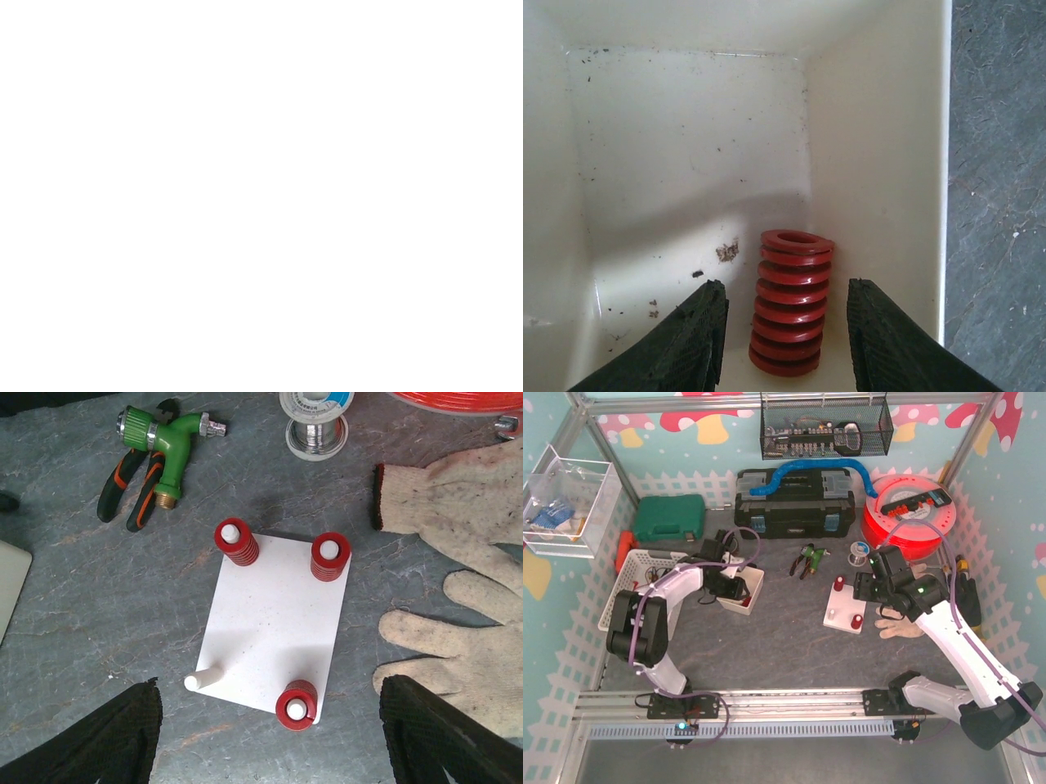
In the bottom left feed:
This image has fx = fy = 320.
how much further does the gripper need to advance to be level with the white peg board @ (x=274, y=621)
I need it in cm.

Roughly 17.9 centimetres.

